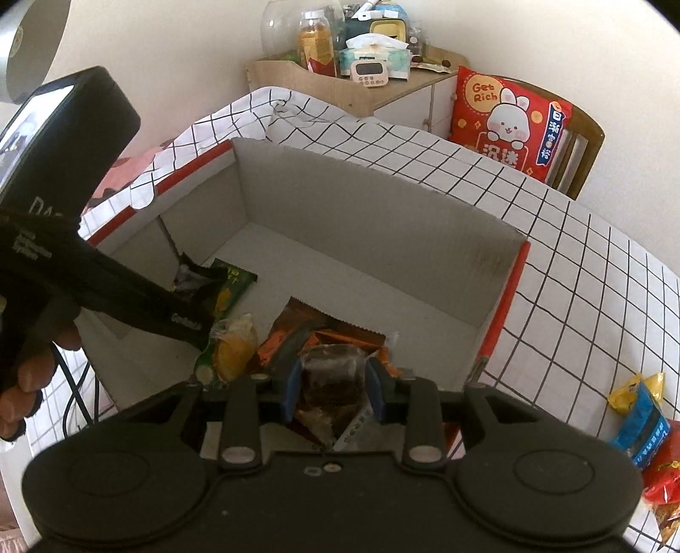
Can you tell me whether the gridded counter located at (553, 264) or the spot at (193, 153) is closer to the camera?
The gridded counter located at (553, 264).
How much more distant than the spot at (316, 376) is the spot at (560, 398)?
Approx. 6.9 centimetres.
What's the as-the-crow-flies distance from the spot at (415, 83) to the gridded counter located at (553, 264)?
Approx. 54.8 centimetres.
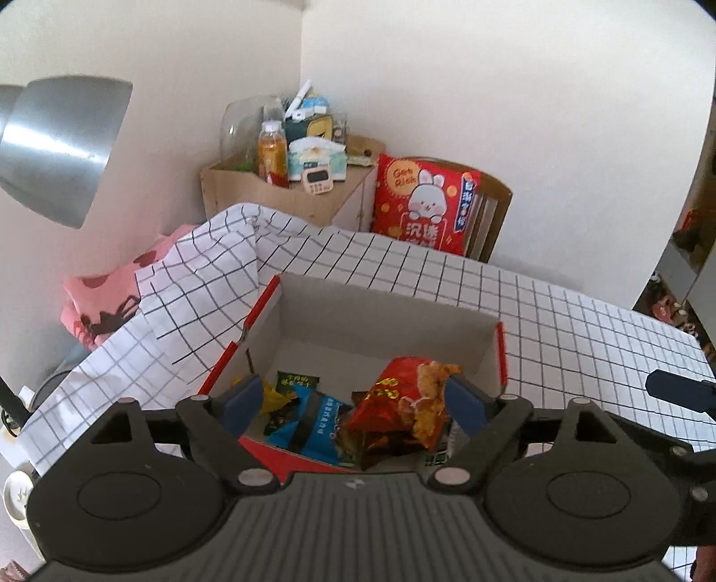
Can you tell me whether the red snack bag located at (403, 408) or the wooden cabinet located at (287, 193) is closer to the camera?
The red snack bag.
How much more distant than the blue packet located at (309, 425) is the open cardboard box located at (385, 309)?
Approx. 11.2 centimetres.
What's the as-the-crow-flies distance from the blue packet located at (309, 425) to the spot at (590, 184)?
Approx. 125.6 centimetres.
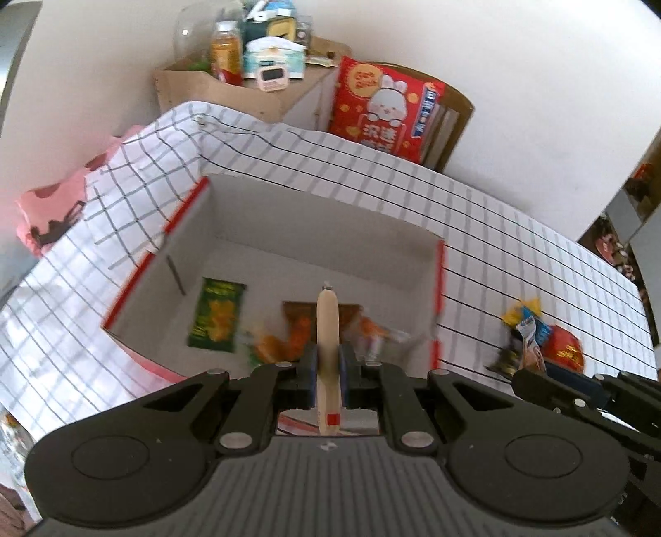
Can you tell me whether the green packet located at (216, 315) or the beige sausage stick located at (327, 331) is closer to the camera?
The beige sausage stick.
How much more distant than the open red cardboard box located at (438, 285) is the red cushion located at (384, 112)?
Approx. 62.2 centimetres.
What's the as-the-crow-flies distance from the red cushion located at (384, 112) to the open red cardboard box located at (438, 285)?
Approx. 83.0 centimetres.
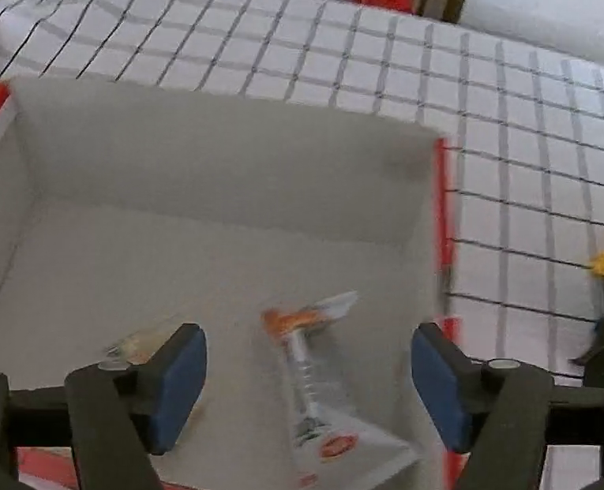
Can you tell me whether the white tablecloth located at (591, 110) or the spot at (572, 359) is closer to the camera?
The spot at (572, 359).
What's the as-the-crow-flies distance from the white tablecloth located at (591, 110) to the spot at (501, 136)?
Approx. 12.4 centimetres.
